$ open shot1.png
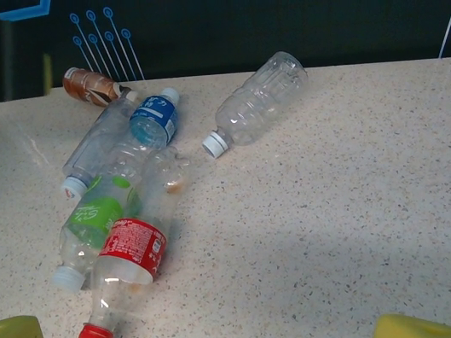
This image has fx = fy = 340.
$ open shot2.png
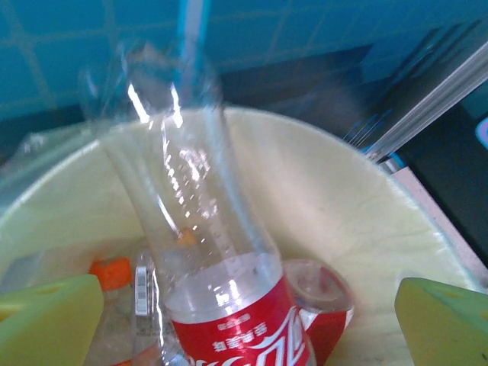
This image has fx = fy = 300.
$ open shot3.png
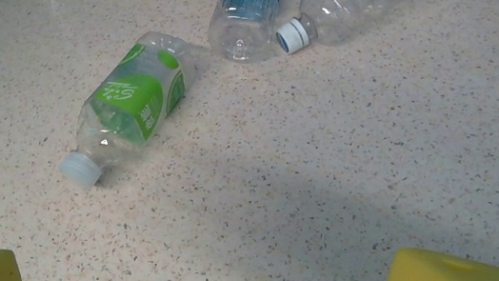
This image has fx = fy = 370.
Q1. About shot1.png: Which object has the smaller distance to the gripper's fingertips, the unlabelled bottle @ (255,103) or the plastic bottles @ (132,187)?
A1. The plastic bottles

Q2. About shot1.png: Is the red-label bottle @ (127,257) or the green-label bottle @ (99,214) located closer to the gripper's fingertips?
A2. The red-label bottle

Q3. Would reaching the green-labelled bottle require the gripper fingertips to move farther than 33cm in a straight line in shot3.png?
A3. No

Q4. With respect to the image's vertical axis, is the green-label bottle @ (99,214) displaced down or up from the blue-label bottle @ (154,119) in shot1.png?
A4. Down

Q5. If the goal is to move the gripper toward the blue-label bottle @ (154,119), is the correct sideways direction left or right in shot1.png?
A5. Left

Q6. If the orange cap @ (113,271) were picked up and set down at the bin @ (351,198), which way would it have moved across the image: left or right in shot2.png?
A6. Right

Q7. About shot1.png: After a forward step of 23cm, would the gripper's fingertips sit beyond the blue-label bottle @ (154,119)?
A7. No

